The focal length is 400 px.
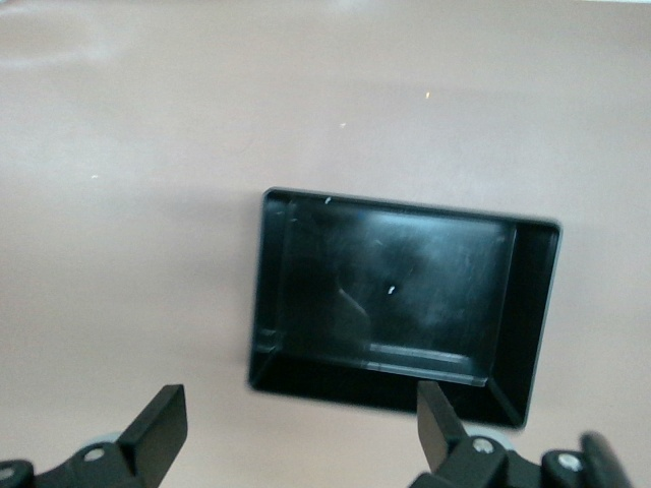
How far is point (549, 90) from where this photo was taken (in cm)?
48.4

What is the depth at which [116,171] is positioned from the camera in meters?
0.554

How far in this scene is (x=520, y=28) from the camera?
1.572 feet

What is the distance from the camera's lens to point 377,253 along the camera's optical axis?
0.531 metres

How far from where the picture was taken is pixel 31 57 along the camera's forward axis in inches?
21.62

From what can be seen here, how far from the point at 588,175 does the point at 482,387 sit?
308 millimetres

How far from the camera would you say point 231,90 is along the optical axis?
1.723ft

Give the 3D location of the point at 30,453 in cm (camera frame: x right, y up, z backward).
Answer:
(-47.3, -33.1, -62.1)

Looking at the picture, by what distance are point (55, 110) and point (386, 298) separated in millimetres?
536

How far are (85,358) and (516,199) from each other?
65.8 centimetres

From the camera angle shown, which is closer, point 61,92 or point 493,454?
point 493,454

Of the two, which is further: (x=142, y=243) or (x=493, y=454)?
(x=142, y=243)

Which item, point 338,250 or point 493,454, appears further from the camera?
point 338,250

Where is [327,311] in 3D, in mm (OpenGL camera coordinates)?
(-2, -92, -548)

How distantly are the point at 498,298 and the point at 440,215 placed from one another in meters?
0.136

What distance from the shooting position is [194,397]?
0.582 m

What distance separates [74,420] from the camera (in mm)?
607
